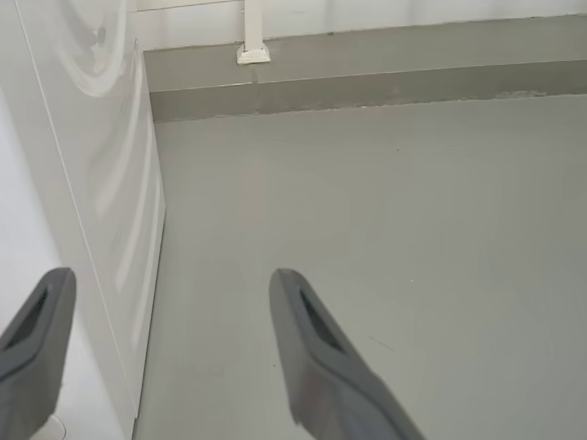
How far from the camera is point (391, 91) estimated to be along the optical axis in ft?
3.694

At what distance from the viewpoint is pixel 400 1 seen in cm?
127.2

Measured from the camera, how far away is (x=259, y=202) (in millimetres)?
862

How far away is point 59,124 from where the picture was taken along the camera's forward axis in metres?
0.315

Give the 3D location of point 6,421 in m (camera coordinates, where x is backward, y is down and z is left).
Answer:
(-0.059, 0.028, 0.038)

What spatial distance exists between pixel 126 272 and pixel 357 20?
1.017 meters

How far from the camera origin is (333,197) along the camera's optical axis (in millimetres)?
883

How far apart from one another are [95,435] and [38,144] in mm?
327

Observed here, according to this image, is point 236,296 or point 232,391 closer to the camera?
point 232,391

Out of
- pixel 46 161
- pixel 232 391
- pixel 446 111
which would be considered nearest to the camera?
pixel 46 161

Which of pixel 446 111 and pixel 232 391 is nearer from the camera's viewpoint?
pixel 232 391

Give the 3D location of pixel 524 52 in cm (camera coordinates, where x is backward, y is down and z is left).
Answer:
(-116.3, -35.6, -47.4)

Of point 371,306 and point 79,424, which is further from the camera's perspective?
point 371,306

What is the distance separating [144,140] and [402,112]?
0.644m

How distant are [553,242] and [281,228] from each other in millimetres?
376

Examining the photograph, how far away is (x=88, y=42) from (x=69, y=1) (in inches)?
1.93

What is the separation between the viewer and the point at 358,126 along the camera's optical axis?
106.1 cm

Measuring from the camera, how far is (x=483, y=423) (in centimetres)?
57.8

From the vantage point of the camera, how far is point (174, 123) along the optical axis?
3.555ft

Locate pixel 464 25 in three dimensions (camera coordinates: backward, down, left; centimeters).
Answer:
(-130.1, -47.3, -40.3)

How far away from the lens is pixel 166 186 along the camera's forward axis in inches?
35.13

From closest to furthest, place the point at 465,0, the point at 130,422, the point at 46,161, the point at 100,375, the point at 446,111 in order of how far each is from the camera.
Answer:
1. the point at 46,161
2. the point at 100,375
3. the point at 130,422
4. the point at 446,111
5. the point at 465,0

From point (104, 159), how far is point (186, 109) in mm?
677
